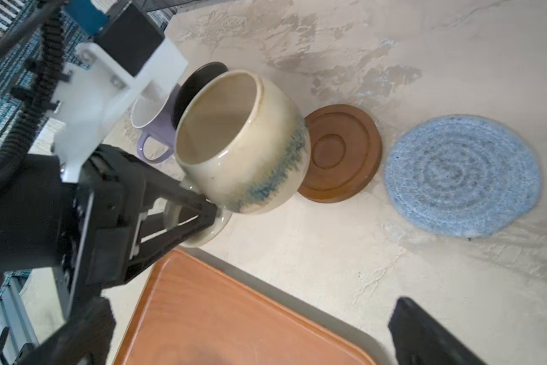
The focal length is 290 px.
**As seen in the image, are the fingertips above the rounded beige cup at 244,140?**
no

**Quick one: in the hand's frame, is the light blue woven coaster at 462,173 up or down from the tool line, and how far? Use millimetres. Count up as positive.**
-36

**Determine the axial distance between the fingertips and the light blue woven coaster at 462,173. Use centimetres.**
14.6

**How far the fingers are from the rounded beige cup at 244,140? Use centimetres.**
10.7

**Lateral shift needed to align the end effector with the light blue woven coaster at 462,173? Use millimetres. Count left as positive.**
-181

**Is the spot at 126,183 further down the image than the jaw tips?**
no

